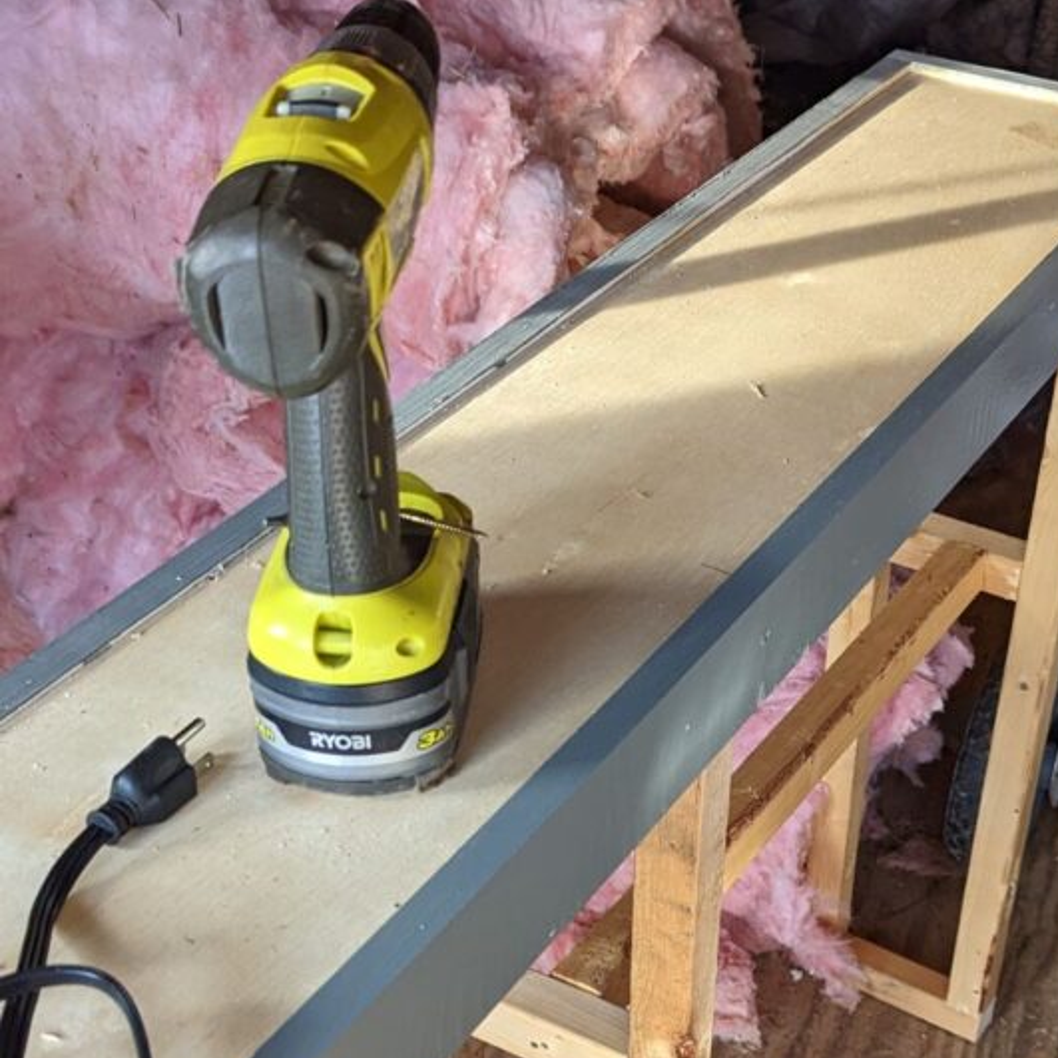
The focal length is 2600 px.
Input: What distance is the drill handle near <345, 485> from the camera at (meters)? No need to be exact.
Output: 0.94
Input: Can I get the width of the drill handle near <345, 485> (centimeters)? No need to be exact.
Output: 4
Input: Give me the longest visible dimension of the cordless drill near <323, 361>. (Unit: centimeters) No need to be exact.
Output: 28
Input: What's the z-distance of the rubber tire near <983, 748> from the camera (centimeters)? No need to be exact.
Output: 184
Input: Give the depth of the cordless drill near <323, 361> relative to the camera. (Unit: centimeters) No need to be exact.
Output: 89
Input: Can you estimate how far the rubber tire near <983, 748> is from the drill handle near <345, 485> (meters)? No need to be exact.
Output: 0.97
